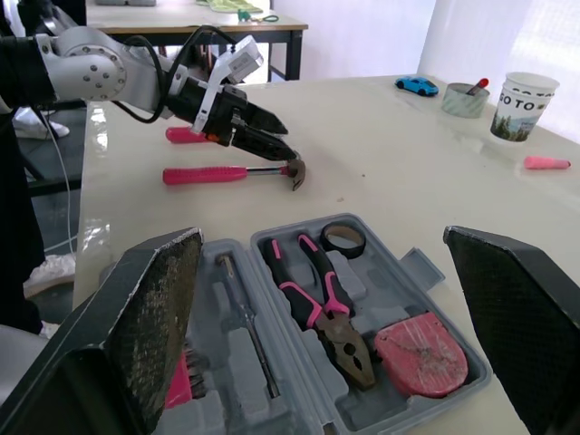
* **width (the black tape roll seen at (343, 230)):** 4cm
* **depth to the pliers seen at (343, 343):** 25cm
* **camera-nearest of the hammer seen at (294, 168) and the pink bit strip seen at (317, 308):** The pink bit strip
